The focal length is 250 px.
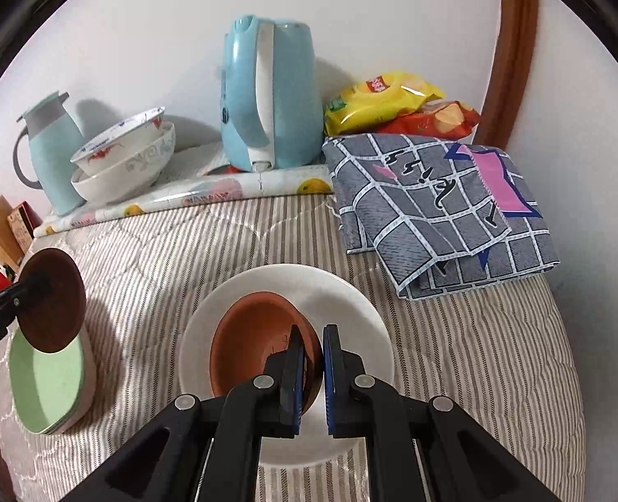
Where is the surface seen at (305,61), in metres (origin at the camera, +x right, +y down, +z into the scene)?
(-0.006, -0.226, 0.240)

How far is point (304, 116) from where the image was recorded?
0.926ft

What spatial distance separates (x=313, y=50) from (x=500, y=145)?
0.419 m

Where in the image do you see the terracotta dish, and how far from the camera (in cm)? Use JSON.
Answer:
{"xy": [254, 341], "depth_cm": 12.4}

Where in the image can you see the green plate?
(46, 378)

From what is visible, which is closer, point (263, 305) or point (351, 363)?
point (351, 363)

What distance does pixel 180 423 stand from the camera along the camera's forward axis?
0.049 metres

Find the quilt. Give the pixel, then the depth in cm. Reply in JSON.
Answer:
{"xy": [494, 358], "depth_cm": 16.8}

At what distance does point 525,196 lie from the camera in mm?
230

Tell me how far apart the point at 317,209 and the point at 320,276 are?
14.2 centimetres

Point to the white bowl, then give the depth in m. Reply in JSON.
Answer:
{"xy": [342, 300], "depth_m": 0.156}

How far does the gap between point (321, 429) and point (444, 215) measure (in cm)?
22.1

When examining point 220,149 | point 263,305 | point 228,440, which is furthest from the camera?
point 220,149

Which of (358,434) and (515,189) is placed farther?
(515,189)

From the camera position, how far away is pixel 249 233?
26.6 centimetres

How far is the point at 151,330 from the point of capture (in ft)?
0.638

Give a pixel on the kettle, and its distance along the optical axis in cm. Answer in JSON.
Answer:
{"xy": [272, 90], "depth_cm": 24.1}

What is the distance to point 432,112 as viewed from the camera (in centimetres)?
26.8

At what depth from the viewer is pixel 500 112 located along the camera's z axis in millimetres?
338

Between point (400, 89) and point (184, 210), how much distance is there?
0.335 m

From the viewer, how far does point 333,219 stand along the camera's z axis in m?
0.275

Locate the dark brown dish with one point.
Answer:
(54,304)

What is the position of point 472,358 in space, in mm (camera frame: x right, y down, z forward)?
(141, 91, 171)
